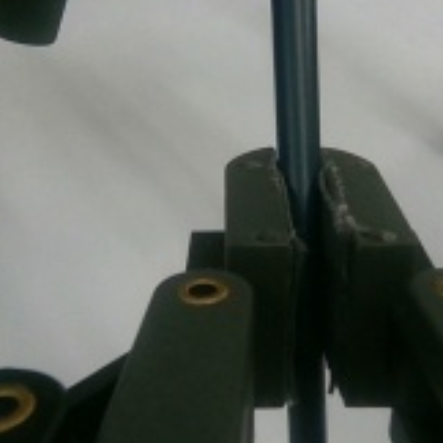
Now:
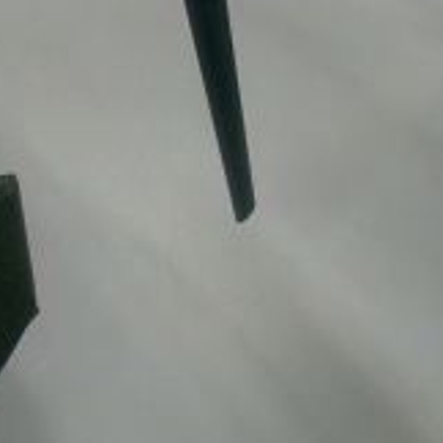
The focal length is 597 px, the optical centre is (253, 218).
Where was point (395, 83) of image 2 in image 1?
[357, 153]
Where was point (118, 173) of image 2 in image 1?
[126, 210]
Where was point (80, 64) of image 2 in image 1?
[99, 122]
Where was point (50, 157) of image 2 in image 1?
[69, 194]
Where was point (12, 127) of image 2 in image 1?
[38, 168]
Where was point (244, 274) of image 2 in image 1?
hidden
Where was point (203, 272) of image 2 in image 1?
hidden
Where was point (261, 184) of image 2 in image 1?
hidden
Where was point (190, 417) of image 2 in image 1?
hidden
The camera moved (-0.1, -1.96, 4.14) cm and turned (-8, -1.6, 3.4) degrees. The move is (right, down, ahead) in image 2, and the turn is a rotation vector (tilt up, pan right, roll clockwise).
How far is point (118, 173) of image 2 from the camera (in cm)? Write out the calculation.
Match in image 1: (126, 210)
Lens distortion: small
With the camera's turn undone = (126, 210) rotated by (8, 1.6, -3.4) degrees = (139, 133)
Shift in y = 133 - 173 = -40 px
Pixels from centre = 133 - 218 = -85 px
Depth = (focal length × move down - pixels from centre × move ahead) / shift = (597 × (-1.96) - (-85) × 4.14) / (-40) = (-1170.12 - (-351.9)) / (-40) = -818.22 / (-40) = 20.5 cm
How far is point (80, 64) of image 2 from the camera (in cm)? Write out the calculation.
Match in image 1: (99, 122)
Lens distortion: small
With the camera's turn undone = (99, 122) rotated by (8, 1.6, -3.4) degrees = (104, 44)
Shift in x = 104 - 80 = 24 px
Pixels from centre = 104 - 253 = -149 px
Depth = (focal length × move right - pixels from centre × move ahead) / shift = (597 × (-0.1) - (-149) × 4.14) / 24 = (-59.7 - (-616.86)) / 24 = 557.16 / 24 = 23.2 cm
